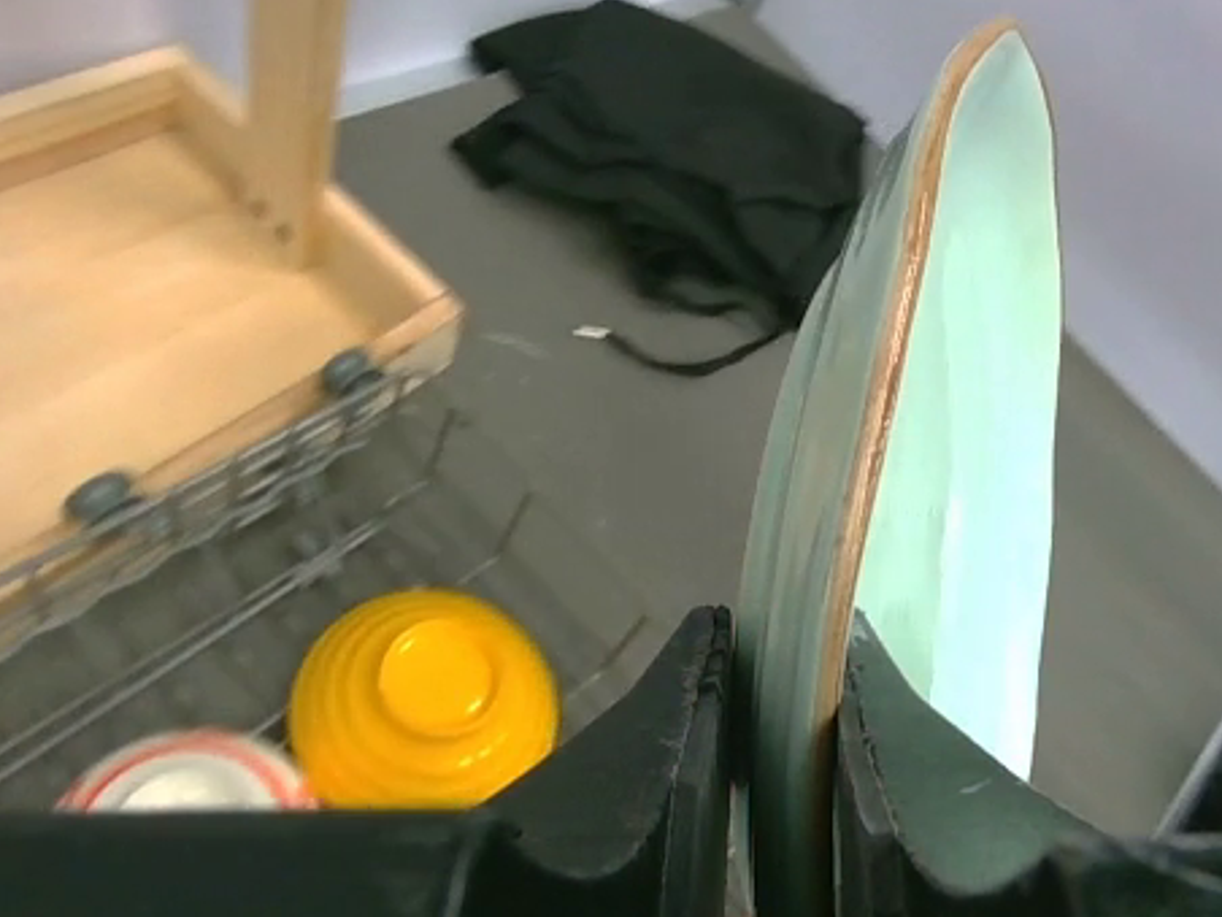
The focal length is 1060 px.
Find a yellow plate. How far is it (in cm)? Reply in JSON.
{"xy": [423, 704], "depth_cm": 47.4}
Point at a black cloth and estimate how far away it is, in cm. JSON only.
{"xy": [717, 163], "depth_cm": 72.2}
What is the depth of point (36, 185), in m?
0.577
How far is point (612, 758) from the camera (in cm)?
9.1
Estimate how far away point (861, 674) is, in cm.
11.4
